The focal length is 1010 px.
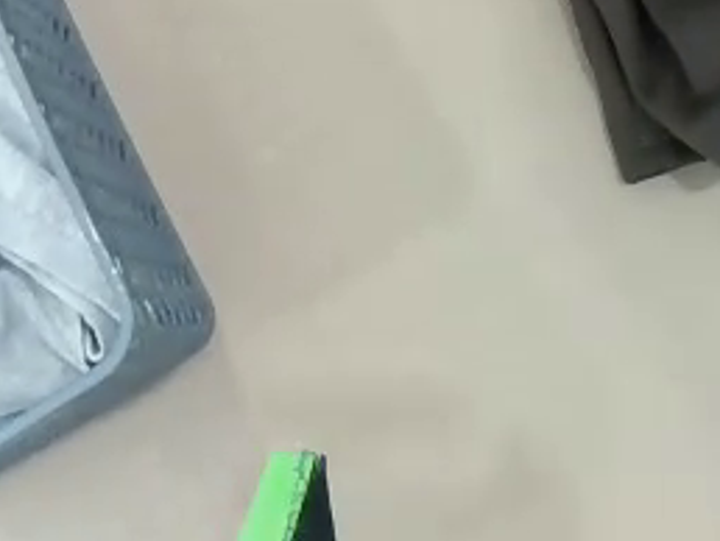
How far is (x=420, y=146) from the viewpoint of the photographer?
47.3 centimetres

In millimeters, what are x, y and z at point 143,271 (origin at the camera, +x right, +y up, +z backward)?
(-91, -2, -416)

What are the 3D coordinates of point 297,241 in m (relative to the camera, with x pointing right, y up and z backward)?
(-0.030, 0.014, -0.482)

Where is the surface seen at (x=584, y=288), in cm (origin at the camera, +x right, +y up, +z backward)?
(10.3, -0.9, -45.6)

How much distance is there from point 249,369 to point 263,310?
2.9 cm

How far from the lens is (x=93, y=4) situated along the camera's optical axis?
0.51 metres

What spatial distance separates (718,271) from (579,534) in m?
0.14

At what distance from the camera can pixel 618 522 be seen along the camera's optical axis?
450 mm

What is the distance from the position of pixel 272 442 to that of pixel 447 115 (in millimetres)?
177

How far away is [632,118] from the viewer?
43.9 cm

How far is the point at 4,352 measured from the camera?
44.7cm

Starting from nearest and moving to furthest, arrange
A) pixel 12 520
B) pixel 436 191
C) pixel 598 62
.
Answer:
pixel 598 62 < pixel 436 191 < pixel 12 520

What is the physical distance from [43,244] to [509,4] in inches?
9.60

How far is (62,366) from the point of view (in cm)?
45.8

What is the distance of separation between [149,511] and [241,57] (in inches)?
9.06

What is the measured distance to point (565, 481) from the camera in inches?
17.90

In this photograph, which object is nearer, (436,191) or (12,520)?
(436,191)

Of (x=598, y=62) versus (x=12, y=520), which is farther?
(x=12, y=520)

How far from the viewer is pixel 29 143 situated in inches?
17.18

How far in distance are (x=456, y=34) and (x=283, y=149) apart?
100mm

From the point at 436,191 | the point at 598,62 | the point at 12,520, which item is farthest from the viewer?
the point at 12,520

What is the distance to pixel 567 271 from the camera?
0.46m

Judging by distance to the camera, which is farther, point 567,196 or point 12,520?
point 12,520
